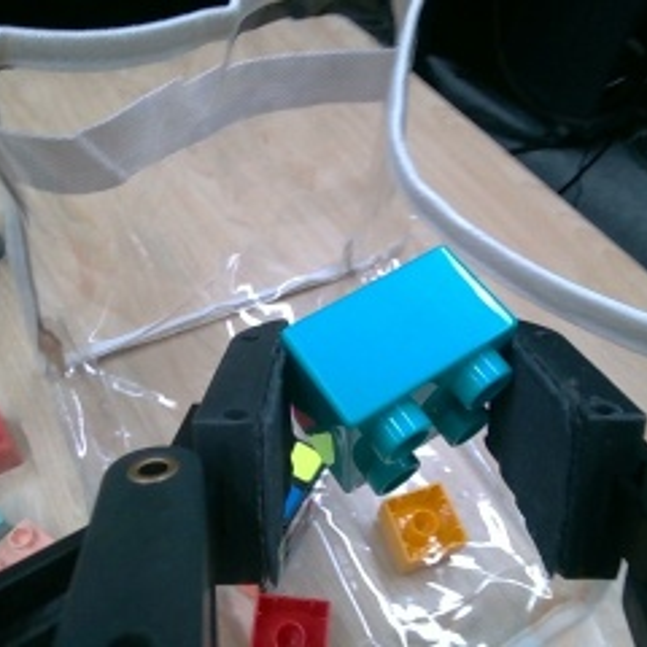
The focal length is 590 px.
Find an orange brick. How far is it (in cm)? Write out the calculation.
Location: (421, 527)
Endpoints: (387, 544), (455, 510)
Apparent span = √((455 - 387)² + (544 - 510)²) = 76 px
Actual span ≈ 3.6 cm
Depth = focal length × actual span / apparent span = 590 × 3.6 / 76 = 27.9 cm
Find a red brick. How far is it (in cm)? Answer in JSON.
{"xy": [295, 621], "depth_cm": 24.6}
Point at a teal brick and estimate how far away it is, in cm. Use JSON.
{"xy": [400, 354], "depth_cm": 7.7}
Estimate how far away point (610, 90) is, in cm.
164.9
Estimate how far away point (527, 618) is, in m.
0.277
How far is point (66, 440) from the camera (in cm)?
30.4
